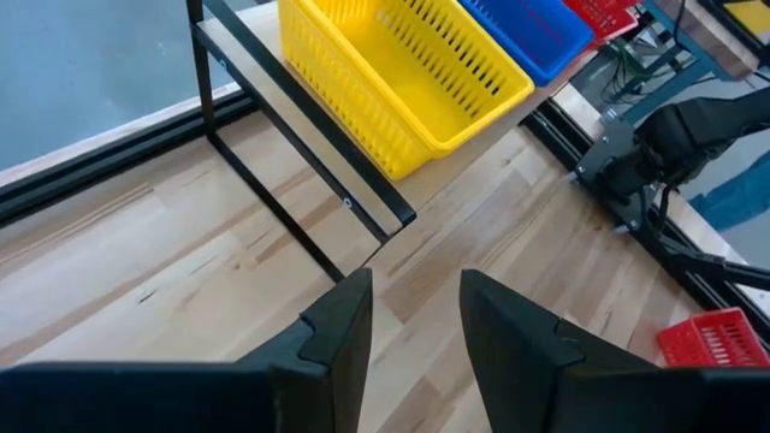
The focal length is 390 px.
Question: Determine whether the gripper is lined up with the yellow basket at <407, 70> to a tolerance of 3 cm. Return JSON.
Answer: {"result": false}

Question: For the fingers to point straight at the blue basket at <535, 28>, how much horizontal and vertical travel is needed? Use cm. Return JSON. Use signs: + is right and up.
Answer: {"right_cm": 13.8, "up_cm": 10.4}

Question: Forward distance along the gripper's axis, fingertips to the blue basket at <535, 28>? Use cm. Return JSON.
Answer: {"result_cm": 33.6}

